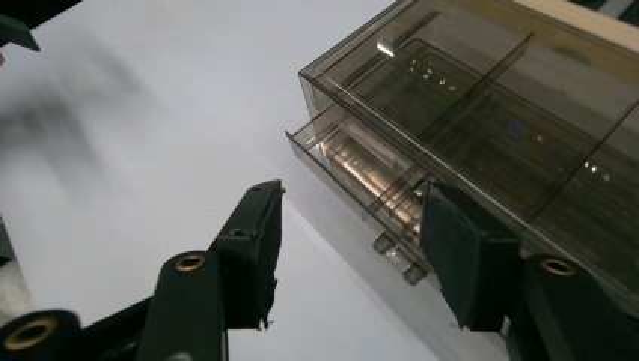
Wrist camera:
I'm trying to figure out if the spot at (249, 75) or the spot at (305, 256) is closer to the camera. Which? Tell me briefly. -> It's the spot at (305, 256).
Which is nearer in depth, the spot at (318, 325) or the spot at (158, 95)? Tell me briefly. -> Pretty sure it's the spot at (318, 325).
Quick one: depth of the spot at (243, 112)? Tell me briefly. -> Around 33.9 centimetres.
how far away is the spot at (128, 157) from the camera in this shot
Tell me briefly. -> Looks like 33.9 centimetres.
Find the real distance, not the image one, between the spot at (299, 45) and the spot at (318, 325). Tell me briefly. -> 29.0 centimetres
